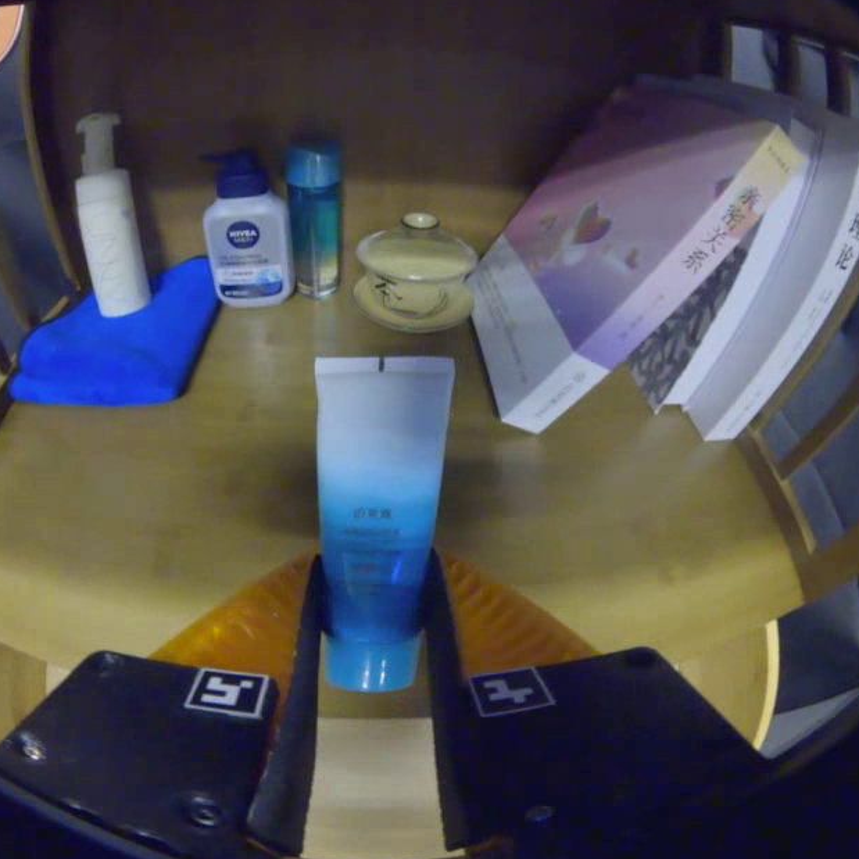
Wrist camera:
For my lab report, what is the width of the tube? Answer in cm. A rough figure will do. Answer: 3
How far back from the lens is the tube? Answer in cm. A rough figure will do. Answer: 11
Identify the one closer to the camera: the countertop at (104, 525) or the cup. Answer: countertop
